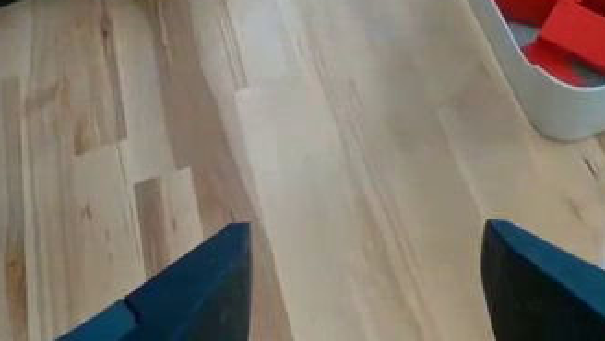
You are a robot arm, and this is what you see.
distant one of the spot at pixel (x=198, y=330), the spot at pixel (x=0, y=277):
the spot at pixel (x=0, y=277)
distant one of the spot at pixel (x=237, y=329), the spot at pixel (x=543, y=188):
the spot at pixel (x=543, y=188)
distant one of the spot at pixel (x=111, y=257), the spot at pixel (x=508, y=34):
the spot at pixel (x=111, y=257)
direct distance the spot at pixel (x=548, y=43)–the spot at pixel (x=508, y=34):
4.3 centimetres
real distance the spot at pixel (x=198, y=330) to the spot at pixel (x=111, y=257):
36.9 centimetres
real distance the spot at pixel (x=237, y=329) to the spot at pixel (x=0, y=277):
39.9 centimetres
